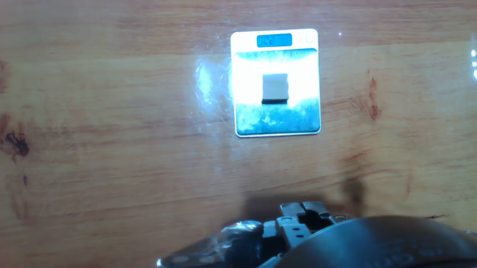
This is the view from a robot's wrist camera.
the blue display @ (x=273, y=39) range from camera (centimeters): 41
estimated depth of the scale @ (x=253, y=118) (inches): 16
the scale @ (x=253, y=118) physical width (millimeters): 108
